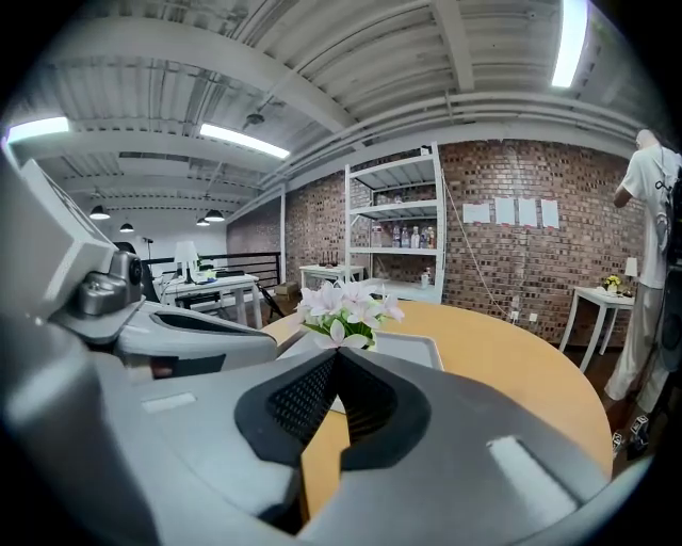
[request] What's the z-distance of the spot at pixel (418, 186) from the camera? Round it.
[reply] Approx. 6ft.
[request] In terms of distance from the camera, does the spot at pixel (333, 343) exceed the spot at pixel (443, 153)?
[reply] No.
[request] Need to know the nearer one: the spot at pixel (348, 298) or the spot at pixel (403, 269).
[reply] The spot at pixel (348, 298).
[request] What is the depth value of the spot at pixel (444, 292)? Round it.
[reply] Approx. 6ft.
